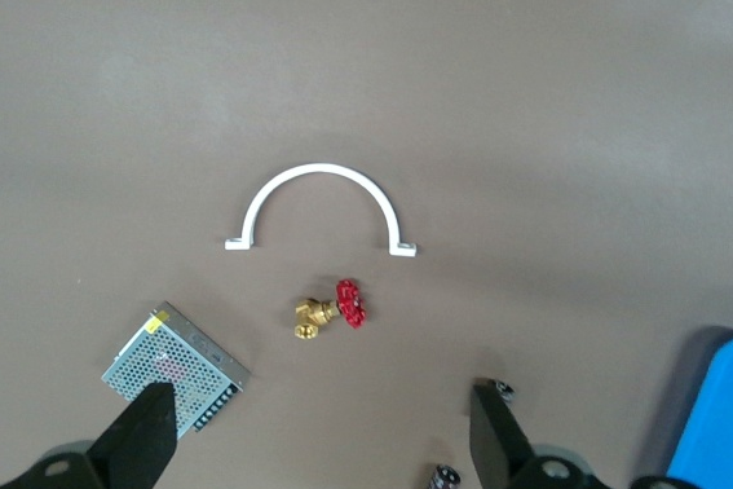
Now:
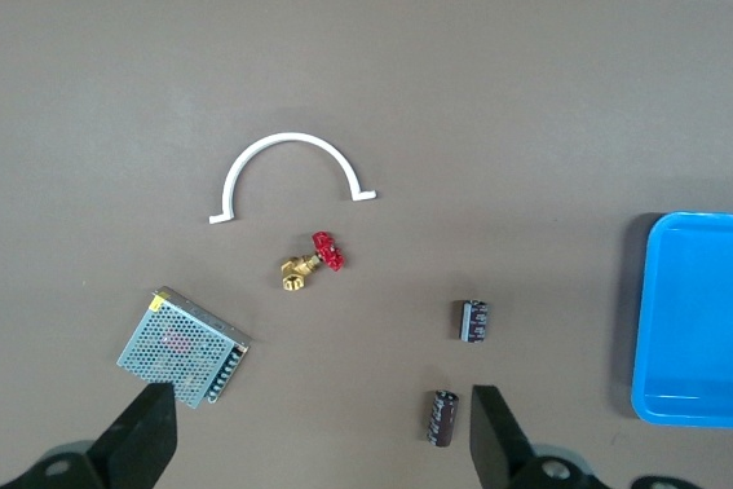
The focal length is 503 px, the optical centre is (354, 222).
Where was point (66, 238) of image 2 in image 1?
[66, 231]
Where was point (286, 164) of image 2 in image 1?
[322, 197]
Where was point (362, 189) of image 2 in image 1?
[402, 241]
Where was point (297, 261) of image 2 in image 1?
[315, 308]
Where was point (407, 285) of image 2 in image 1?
[431, 351]
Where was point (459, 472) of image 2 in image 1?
out of view
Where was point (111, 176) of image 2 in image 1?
[124, 173]
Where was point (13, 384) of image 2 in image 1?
out of view
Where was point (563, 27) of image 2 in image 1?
[675, 98]
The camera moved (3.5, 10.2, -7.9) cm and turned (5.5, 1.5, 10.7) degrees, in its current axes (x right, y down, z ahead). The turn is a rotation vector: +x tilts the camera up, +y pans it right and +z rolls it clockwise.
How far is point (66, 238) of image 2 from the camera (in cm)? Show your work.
In image 1: (66, 231)
Lens distortion: small
Without the rotation = (66, 231) rotated by (-5.5, -1.5, -10.7) degrees = (56, 336)
Parallax in y = 336 - 238 = 98 px
Pixels from centre = 336 - 222 = 114 px
Depth = (focal length * move down - pixels from centre * move ahead) / parallax = (503 * 10.2 - 114 * (-7.9)) / 98 = (5130.6 - (-900.6)) / 98 = 6031.2 / 98 = 61.5 cm
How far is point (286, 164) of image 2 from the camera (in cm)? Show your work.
In image 1: (322, 197)
Lens distortion: small
Without the rotation = (322, 197) rotated by (-5.5, -1.5, -10.7) degrees = (309, 253)
Parallax in y = 253 - 164 = 89 px
Pixels from centre = 253 - 222 = 31 px
Depth = (focal length * move down - pixels from centre * move ahead) / parallax = (503 * 10.2 - 31 * (-7.9)) / 89 = (5130.6 - (-244.9)) / 89 = 5375.5 / 89 = 60.4 cm
